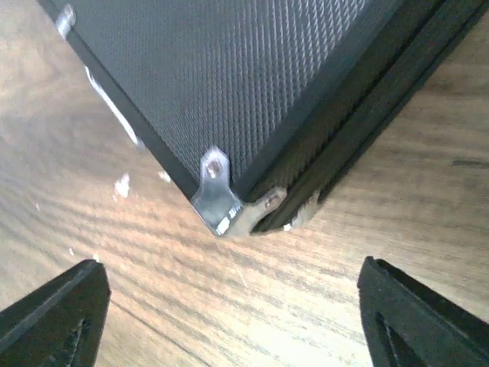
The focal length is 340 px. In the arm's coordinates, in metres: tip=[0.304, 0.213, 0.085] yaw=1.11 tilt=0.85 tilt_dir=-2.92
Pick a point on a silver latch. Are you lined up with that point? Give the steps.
Silver latch: at (65, 22)
Where the gripper would land if lowered straight down: (323, 259)
Gap right in the image: about -0.112 m
Gap up in the image: about 0.121 m
Image right, in the arm's axes = (cos(yaw), sin(yaw)) = (cos(1.11), sin(1.11)) = (0.445, 0.896)
Image up, in the arm's axes = (-sin(yaw), cos(yaw)) = (-0.896, 0.445)
Move = gap right * image right + gap up * image up = -0.112 * (0.445, 0.896) + 0.121 * (-0.896, 0.445) = (-0.158, -0.047) m
Goal = tip + move = (0.304, 0.213) + (-0.158, -0.047) = (0.146, 0.166) m
Length of the move = sqrt((-0.158)^2 + (-0.047)^2) = 0.165 m
Lined up (within 0.02 m)? 0.165 >= 0.02, so no
